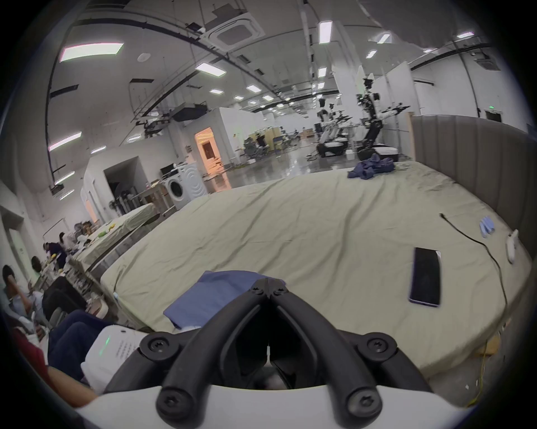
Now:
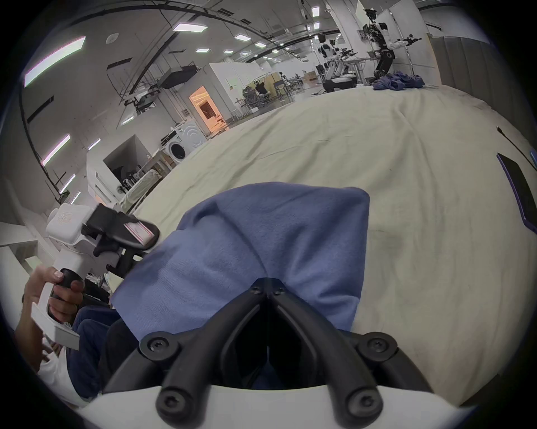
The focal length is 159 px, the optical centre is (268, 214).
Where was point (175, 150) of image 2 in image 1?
[173, 187]
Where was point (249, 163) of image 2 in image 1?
[242, 245]
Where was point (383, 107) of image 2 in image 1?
[341, 207]
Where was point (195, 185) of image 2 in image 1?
[202, 248]
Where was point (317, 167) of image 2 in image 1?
[279, 261]
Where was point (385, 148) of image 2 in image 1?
[319, 253]
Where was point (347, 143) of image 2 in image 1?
[300, 246]
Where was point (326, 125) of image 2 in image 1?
[295, 223]
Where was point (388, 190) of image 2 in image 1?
[306, 281]
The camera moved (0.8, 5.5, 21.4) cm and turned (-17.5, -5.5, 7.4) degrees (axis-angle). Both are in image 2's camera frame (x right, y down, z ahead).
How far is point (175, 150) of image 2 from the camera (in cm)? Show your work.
Same point in image 1: (173, 187)
Lens distortion: too large to triangulate
Depth by eye ≈ 255.1 cm
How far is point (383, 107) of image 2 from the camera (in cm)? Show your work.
Same point in image 1: (341, 207)
Lens distortion: too large to triangulate
Depth by eye ≈ 28.1 cm
